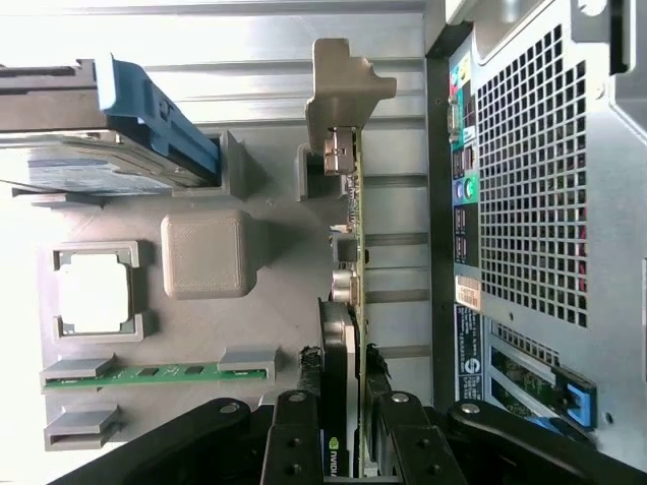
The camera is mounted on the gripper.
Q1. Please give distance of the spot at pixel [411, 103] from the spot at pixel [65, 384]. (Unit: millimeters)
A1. The distance is about 288 millimeters.

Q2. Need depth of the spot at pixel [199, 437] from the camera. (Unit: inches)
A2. About 3.4 inches from the camera.

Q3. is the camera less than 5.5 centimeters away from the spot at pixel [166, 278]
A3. no

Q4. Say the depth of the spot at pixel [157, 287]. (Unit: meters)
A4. 0.268 meters from the camera.

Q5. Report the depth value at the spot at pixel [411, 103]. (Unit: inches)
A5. Estimated at 10.9 inches.

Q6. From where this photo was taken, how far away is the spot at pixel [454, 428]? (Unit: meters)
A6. Roughly 0.096 meters from the viewpoint.

